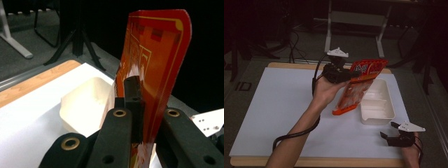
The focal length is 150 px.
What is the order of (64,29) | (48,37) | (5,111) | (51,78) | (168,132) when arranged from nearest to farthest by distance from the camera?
(168,132) < (5,111) < (51,78) < (64,29) < (48,37)

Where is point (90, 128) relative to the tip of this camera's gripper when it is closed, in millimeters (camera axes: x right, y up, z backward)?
(-76, -111, -292)

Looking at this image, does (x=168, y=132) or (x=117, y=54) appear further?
(x=117, y=54)

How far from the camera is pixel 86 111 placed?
1.434ft

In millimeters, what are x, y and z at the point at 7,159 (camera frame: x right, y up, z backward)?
(-210, -153, -321)

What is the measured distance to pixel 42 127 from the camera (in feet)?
1.255

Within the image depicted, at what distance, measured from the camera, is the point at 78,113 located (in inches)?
16.85

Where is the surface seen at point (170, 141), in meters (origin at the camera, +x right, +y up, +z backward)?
(0.024, -0.024, -0.061)

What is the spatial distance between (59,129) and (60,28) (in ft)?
4.230

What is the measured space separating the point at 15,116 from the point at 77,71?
239 mm

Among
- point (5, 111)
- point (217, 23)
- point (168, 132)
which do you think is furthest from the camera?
point (217, 23)

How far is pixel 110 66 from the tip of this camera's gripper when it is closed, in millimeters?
1494

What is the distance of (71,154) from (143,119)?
0.141 ft

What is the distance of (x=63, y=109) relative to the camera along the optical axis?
0.378m

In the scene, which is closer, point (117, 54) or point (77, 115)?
point (77, 115)

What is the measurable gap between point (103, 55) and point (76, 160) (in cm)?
167.0

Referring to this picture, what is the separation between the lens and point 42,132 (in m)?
0.373

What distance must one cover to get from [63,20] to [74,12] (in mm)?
123

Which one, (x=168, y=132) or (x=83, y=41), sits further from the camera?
(x=83, y=41)

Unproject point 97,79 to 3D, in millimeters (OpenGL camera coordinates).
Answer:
(-39, 11, -424)

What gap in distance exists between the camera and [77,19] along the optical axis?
1.371 m

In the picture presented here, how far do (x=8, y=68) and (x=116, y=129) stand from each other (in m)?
1.564

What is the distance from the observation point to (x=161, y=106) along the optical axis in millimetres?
62

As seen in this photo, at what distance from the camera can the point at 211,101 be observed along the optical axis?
42.94 inches

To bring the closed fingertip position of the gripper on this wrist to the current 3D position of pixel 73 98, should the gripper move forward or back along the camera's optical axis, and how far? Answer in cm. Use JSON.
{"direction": "forward", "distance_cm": 27.8}

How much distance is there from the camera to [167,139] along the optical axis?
64 millimetres

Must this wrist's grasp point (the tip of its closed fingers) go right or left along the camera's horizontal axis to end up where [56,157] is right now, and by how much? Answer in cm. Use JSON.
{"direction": "left", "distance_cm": 3.7}
